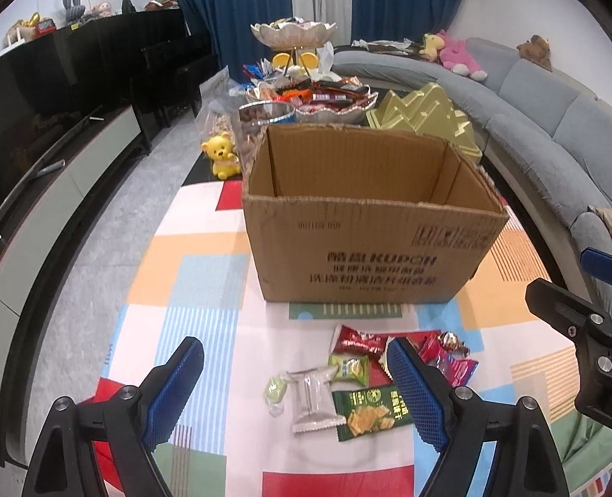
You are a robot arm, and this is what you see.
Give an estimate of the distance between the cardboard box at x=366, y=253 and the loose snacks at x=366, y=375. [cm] about 12.5 centimeters
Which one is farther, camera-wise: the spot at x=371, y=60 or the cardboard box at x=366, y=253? the spot at x=371, y=60
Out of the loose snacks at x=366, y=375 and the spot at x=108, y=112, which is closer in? the loose snacks at x=366, y=375
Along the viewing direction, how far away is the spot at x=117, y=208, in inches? about 43.4 inches
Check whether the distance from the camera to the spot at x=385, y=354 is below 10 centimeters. no
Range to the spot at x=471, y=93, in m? about 1.100 meters
